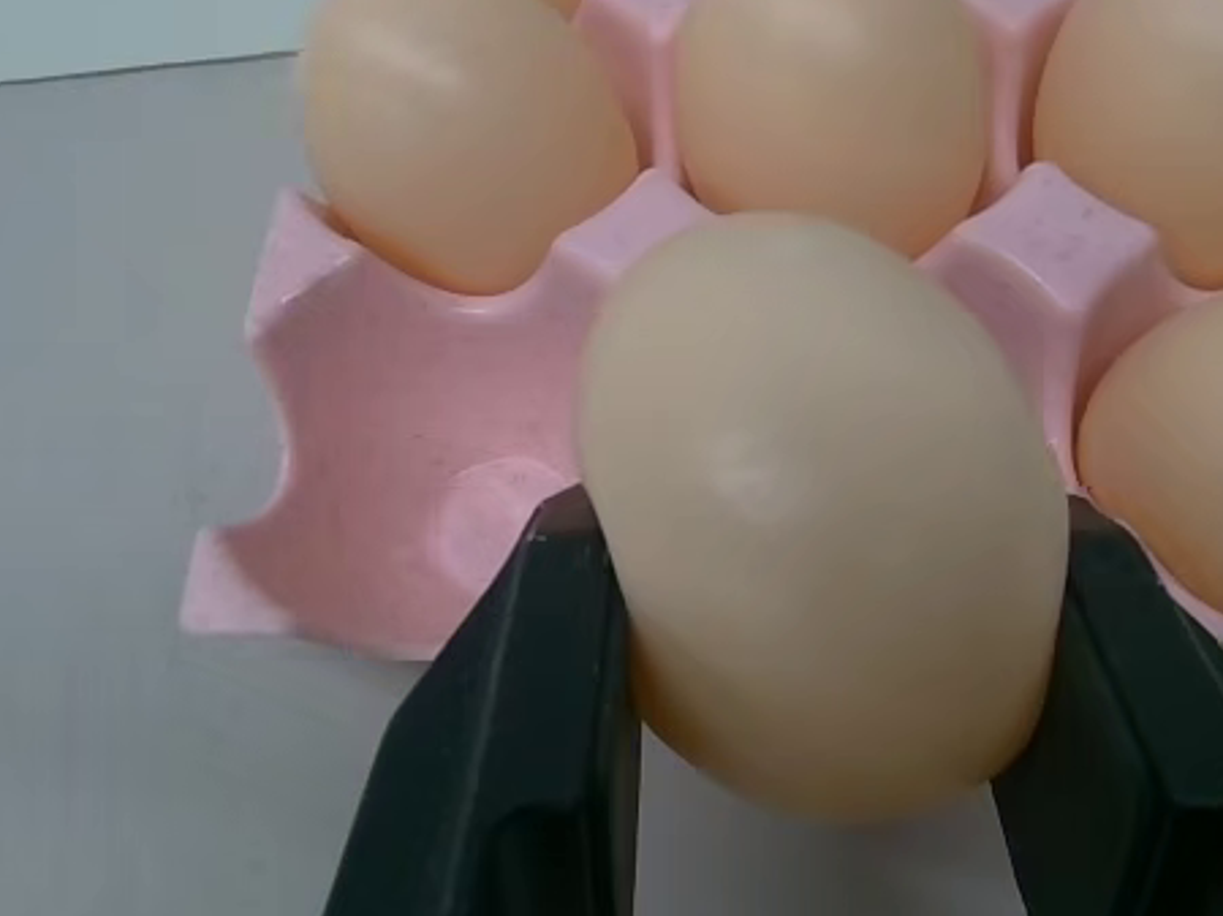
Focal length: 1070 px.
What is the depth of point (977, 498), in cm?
7.0
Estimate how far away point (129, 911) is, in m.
0.118
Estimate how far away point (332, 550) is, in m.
0.121
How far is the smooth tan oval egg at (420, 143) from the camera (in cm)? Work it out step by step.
True span ≈ 3.6 cm
Edge pixels: (340, 216), (558, 19)
Apparent span = sqrt((558 - 340)^2 + (216 - 19)^2) = 294 px
Depth = focal length * true span / apparent span = 1070 * 3.6 / 294 = 13.1 cm
